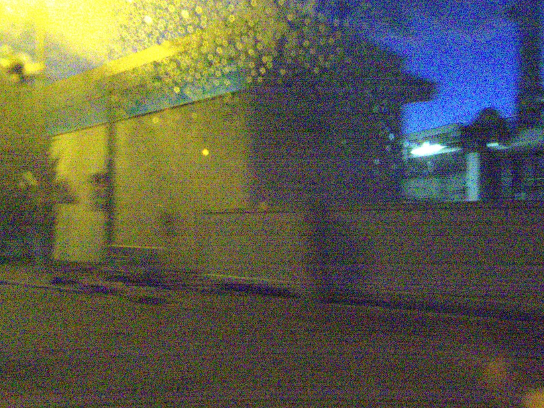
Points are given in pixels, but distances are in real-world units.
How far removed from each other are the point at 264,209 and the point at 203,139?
522cm

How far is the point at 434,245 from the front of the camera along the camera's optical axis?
7.32m

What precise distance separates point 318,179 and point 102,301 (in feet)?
23.6

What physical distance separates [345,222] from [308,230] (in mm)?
852

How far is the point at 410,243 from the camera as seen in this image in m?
7.58

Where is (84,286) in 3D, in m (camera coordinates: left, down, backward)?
(4.80, 2.06, -10.67)

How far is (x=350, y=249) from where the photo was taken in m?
8.39

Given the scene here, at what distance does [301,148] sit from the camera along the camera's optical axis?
41.8ft

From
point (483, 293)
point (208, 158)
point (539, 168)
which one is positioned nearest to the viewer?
point (483, 293)

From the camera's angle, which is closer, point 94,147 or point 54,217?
point 94,147

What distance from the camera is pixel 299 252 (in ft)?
29.1

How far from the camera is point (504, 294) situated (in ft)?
21.3

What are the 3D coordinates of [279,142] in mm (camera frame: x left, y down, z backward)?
(-256, -1802, -12273)

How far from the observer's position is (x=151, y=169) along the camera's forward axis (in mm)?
15669

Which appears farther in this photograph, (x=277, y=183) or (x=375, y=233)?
(x=277, y=183)

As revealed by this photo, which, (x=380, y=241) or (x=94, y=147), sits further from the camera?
(x=94, y=147)

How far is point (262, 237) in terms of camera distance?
32.4ft

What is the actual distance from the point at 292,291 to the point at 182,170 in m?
6.80

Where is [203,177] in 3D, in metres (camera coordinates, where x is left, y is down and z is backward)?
(2.32, -0.88, -14.01)

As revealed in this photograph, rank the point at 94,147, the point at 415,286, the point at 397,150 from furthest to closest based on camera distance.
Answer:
the point at 94,147 → the point at 397,150 → the point at 415,286

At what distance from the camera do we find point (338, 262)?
8553 mm

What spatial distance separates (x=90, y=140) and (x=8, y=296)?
33.1 ft

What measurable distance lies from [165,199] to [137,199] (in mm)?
1716
